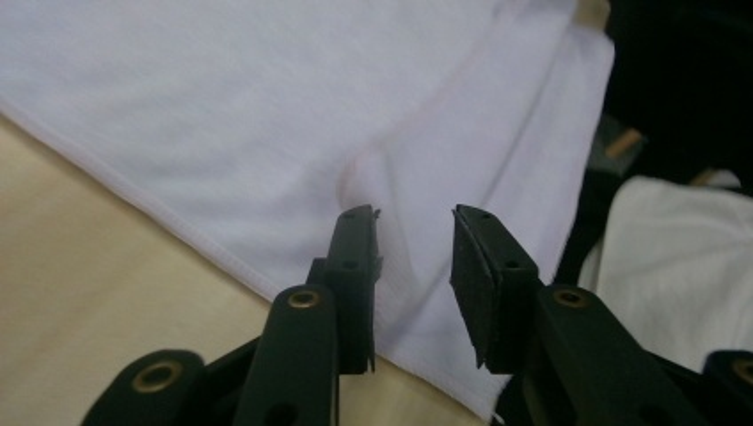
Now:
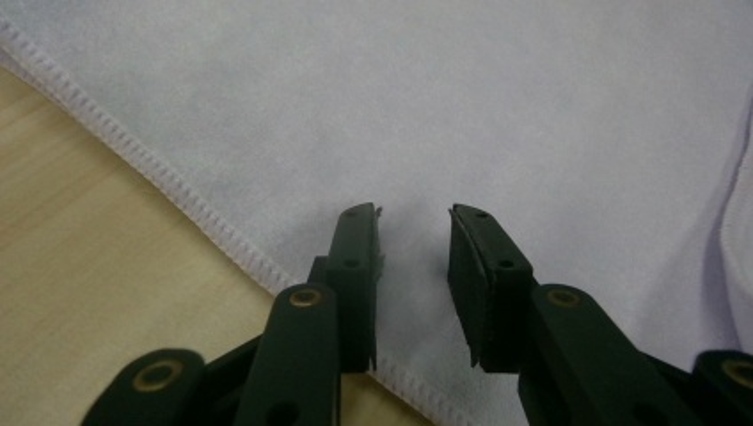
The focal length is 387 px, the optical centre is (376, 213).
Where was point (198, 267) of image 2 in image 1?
[135, 234]
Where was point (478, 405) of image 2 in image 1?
hidden
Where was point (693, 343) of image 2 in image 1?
hidden
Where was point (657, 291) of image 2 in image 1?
hidden
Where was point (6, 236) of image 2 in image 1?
out of view
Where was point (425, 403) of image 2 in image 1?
hidden
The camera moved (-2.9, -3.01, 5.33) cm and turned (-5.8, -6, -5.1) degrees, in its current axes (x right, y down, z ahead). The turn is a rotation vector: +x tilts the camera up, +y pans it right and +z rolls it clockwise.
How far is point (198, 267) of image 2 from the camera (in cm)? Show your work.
Same point in image 1: (135, 234)
Lens distortion: small
Corrected for the turn = (135, 234) rotated by (5.8, 6, 5.1) degrees = (188, 176)
Disparity in y = 176 - 267 = -91 px
Pixels from centre = 176 - 213 = -37 px
Depth = (focal length * move down - pixels from centre * move ahead) / disparity = (387 * (-3.01) - (-37) * 5.33) / (-91) = (-1164.87 - (-197.21)) / (-91) = -967.66 / (-91) = 10.6 cm
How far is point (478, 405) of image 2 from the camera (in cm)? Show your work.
Same point in image 1: hidden, so can't triangulate
Depth by eye ≈ 9.5 cm
